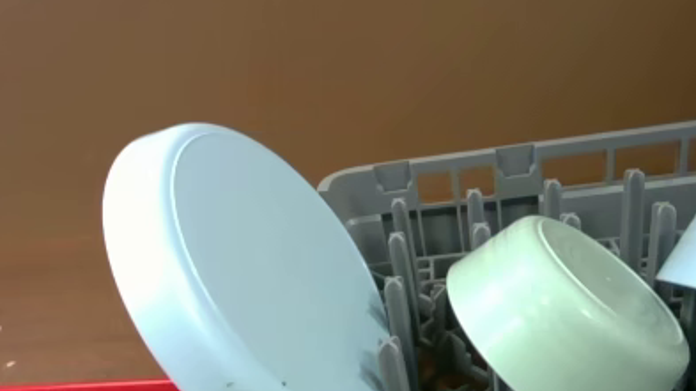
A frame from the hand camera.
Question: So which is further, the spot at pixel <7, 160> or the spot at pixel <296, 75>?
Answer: That's the spot at pixel <7, 160>.

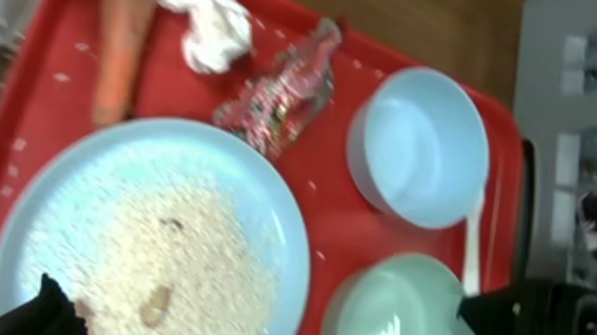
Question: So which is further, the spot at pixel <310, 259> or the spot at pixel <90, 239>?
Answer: That's the spot at pixel <310, 259>.

